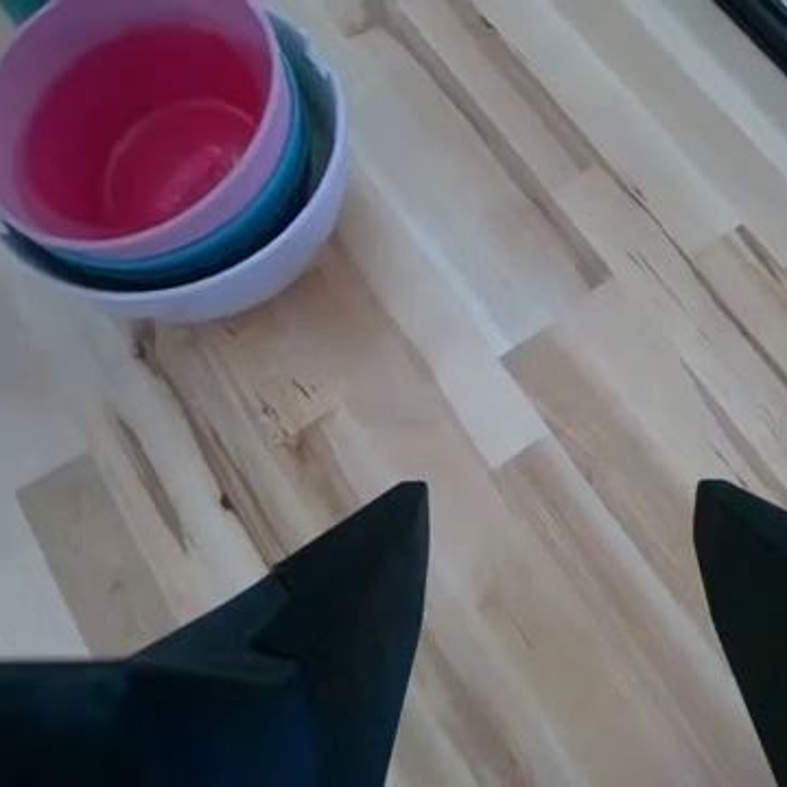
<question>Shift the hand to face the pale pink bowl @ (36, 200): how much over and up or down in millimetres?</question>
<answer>233 mm left, 24 mm up</answer>
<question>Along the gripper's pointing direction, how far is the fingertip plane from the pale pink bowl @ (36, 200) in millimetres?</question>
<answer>250 mm</answer>
